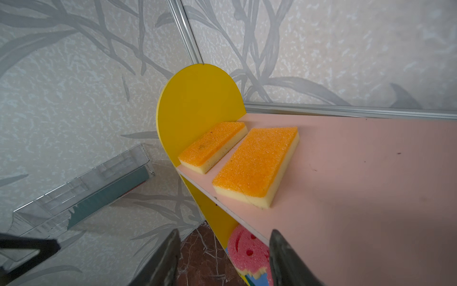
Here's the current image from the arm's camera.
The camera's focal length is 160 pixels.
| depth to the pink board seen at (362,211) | 12.5 cm. |
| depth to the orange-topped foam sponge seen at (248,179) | 17.2 cm. |
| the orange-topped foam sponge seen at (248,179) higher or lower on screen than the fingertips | Higher. |
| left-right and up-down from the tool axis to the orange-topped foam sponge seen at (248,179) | Right 2.9 cm / down 2.1 cm. |
